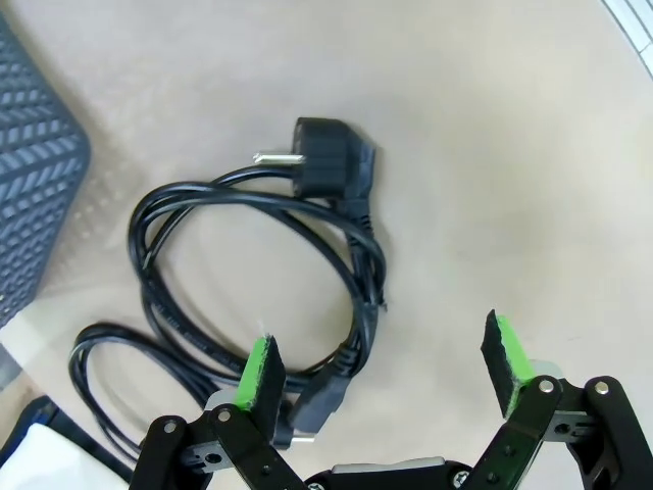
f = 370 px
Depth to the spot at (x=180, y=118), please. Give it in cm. 18.6 centimetres
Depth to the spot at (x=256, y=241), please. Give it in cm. 20.6 centimetres
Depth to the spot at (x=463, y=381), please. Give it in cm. 22.2 centimetres
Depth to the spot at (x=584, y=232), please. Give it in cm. 17.4 centimetres
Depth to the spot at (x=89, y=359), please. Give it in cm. 27.8 centimetres
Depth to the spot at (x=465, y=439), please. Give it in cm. 24.3 centimetres
